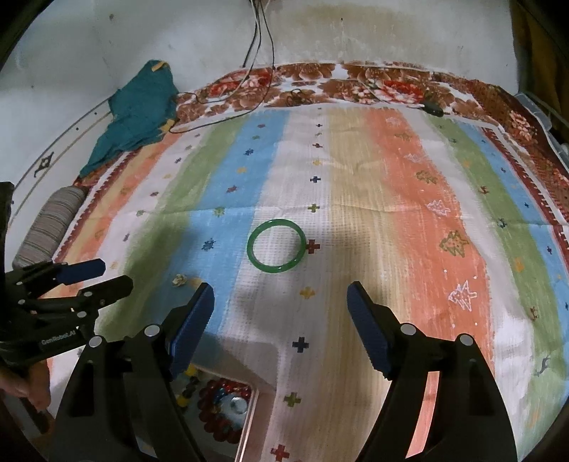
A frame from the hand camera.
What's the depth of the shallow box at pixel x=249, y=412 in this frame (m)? about 0.106 meters
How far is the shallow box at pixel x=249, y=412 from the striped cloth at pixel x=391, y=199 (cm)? about 29.5 centimeters
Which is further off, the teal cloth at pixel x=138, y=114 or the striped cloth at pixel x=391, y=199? the teal cloth
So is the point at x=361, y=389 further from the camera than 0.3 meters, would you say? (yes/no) no
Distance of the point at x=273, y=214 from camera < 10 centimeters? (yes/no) no
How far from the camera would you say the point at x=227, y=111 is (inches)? about 24.7 inches
